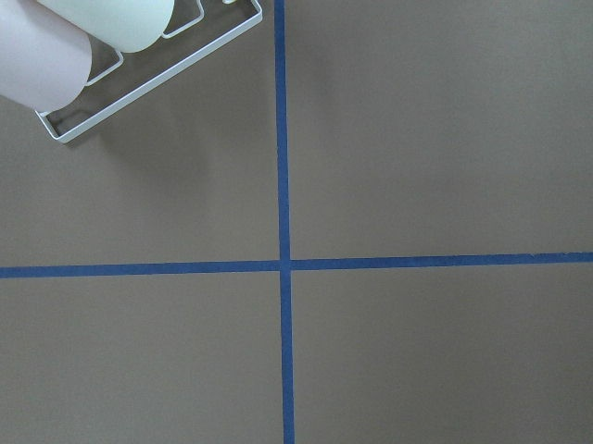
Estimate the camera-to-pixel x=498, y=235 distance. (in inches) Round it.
16 in
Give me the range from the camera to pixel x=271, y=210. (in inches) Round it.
16 in
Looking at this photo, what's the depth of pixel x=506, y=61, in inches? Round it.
16 in
